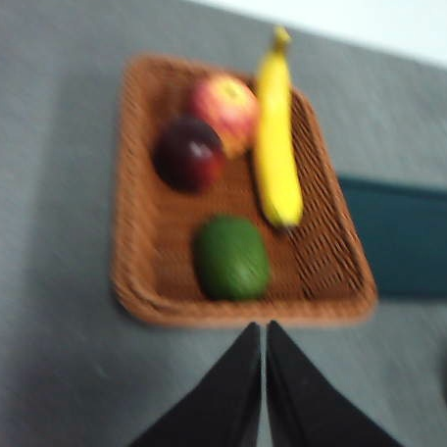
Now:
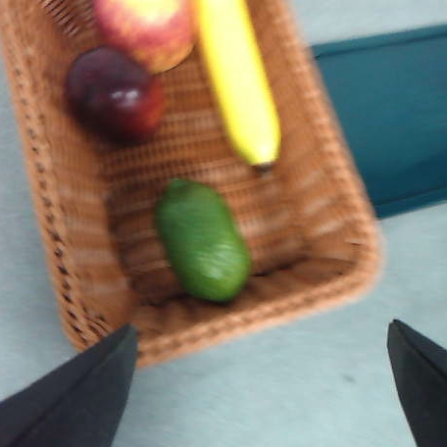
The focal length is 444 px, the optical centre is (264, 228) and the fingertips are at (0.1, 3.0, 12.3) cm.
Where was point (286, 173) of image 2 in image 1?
[300, 240]
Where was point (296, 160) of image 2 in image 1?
[309, 231]
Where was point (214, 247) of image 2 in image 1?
[249, 253]
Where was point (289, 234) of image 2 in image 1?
[297, 283]
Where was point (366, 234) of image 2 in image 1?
[364, 278]
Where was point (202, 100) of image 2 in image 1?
[243, 184]
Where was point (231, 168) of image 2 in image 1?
[260, 226]
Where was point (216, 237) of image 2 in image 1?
[251, 249]
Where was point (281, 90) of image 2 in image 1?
[306, 180]
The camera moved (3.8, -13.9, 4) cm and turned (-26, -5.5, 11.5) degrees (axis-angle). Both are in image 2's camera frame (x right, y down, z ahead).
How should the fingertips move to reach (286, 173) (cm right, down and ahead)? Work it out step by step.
Same point in image 1: (300, 240)
Lens distortion: small
Without the rotation = (300, 240) rotated by (26, 5.5, -11.5) degrees = (330, 13)
Parallax in y = 13 - 173 = -160 px
Pixels from centre = 13 - 228 = -215 px
Depth = (focal length · move down - pixels from centre · move ahead) / parallax = (444 · (-13.9) - (-215) · 4) / (-160) = (-6171.6 - (-860)) / (-160) = -5311.6 / (-160) = 33.2 cm
Right of the camera = (x - centre x) · depth / focal length = (286 - 264) · 33.2 / 444 = 1.6 cm
Down from the camera = (y - centre y) · depth / focal length = (173 - 228) · 33.2 / 444 = -4.1 cm
From the fingertips = (right, down, depth) - fingertips = (1.6, -4.1, 33.2) - (0.1, 3.0, 12.3) = (1.5, -7.1, 20.9) cm
If I closed now, would that point be between the fingertips? no
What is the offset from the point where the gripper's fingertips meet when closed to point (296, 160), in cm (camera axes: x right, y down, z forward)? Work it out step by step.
Same point in image 1: (309, 231)
Lens distortion: small
Without the rotation = (309, 231) rotated by (26, 5.5, -11.5) degrees = (338, -1)
Parallax in y = -1 - 160 = -161 px
Pixels from centre = -1 - 228 = -229 px
Depth = (focal length · move down - pixels from centre · move ahead) / parallax = (444 · (-13.9) - (-229) · 4) / (-161) = (-6171.6 - (-916)) / (-161) = -5255.6 / (-161) = 32.6 cm
Right of the camera = (x - centre x) · depth / focal length = (296 - 264) · 32.6 / 444 = 2.3 cm
Down from the camera = (y - centre y) · depth / focal length = (160 - 228) · 32.6 / 444 = -5.0 cm
From the fingertips = (right, down, depth) - fingertips = (2.3, -5.0, 32.6) - (0.1, 3.0, 12.3) = (2.2, -8.0, 20.3) cm
If I closed now, would that point be between the fingertips? no
